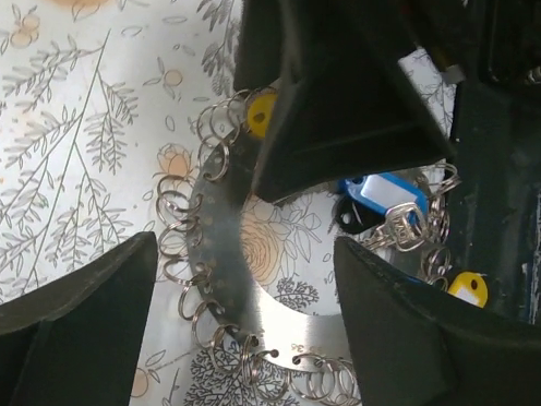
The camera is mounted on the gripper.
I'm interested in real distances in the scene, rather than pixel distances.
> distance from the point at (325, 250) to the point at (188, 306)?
0.077 m
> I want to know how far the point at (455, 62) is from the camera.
0.144 m
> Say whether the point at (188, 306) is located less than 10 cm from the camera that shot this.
No
